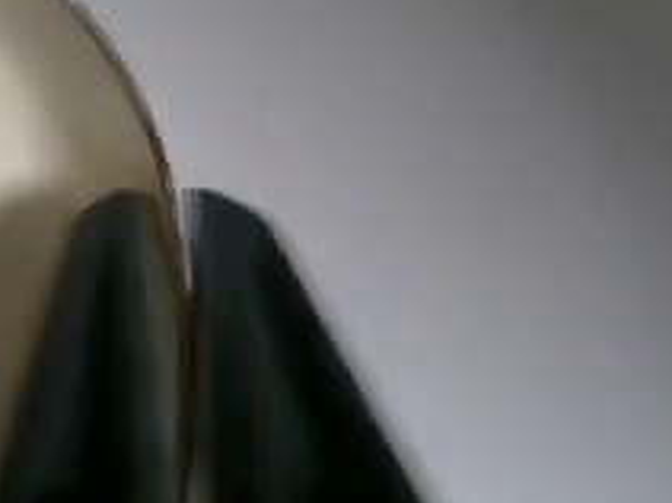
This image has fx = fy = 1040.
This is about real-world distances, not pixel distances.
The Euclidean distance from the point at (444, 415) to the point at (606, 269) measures 0.032 metres.
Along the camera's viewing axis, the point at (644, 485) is 0.155 metres out.
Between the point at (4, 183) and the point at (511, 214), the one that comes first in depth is the point at (4, 183).
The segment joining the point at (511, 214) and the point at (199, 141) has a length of 0.048 metres.
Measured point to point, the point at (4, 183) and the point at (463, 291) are 0.068 metres apart.
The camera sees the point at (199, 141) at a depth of 0.165 metres.
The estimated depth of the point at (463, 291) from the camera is 0.161 metres.
